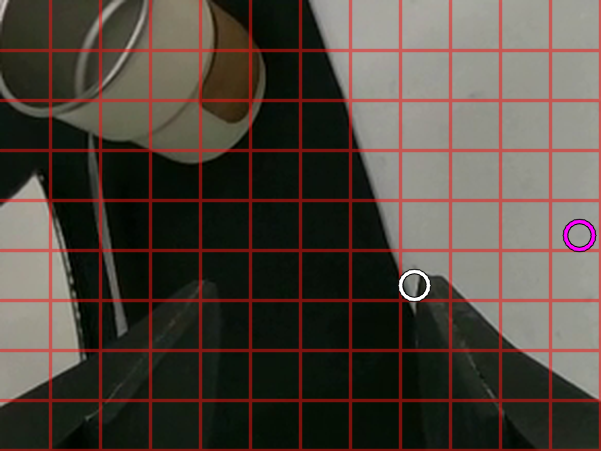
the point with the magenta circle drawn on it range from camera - 259 mm
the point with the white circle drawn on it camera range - 291 mm
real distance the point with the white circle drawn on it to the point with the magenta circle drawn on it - 62 mm
